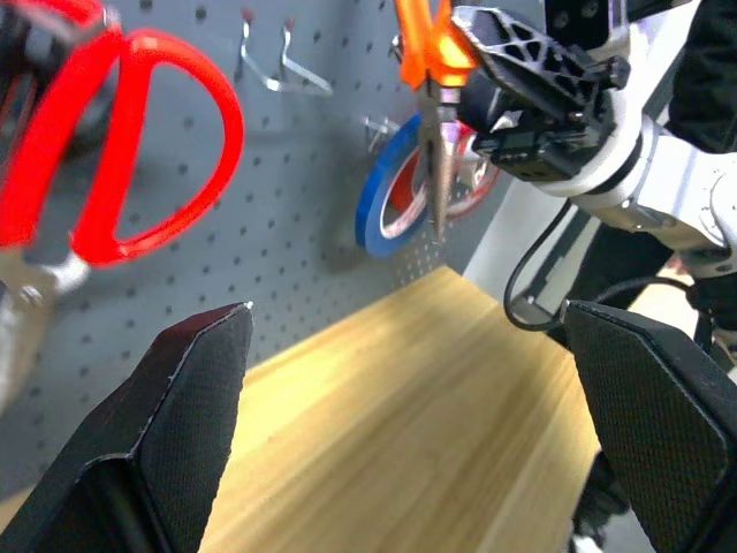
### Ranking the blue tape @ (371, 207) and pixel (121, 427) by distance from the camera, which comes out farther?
the blue tape @ (371, 207)

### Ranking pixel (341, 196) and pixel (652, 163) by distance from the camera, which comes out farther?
pixel (341, 196)

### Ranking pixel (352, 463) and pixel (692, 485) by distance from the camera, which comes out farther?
pixel (352, 463)

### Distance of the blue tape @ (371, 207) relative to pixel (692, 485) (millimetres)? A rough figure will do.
approximately 285 millimetres

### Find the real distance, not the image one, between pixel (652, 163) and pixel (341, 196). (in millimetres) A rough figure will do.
approximately 216 millimetres

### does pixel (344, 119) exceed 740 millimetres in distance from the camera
no

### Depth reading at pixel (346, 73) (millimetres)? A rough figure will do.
approximately 291 millimetres

